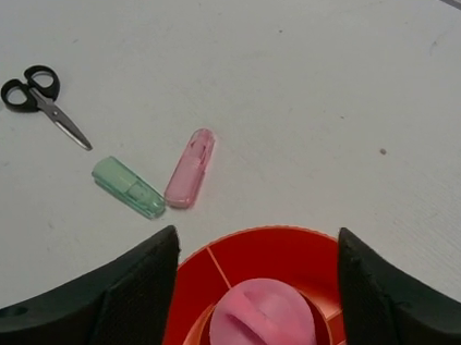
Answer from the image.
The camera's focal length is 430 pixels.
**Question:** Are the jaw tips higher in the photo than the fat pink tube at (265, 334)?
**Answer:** yes

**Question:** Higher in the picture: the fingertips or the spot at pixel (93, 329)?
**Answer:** the fingertips

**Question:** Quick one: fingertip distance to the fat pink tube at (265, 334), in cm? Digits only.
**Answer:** 3.8

